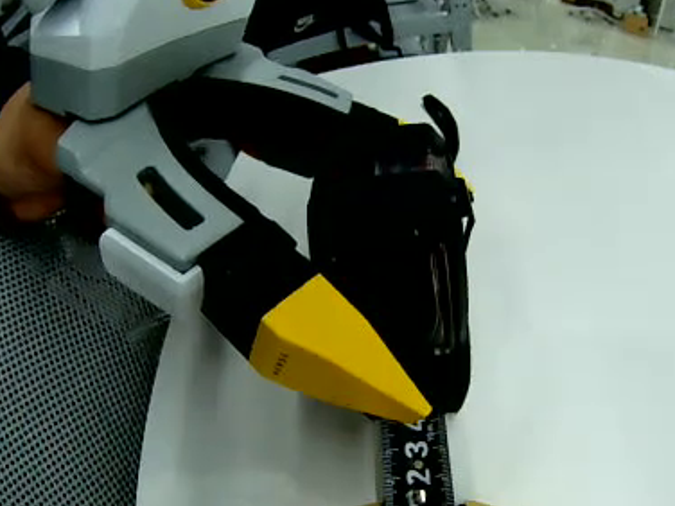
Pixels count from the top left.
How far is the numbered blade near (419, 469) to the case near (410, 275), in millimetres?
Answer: 60 mm
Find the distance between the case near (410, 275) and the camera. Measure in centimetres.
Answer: 10.2 cm
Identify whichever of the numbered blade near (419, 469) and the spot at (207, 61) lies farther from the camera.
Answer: The spot at (207, 61)
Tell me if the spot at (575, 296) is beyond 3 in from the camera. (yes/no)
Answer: Yes
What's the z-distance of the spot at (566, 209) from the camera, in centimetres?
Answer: 18.9 cm
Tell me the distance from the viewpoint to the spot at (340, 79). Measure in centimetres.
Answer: 40.9 cm
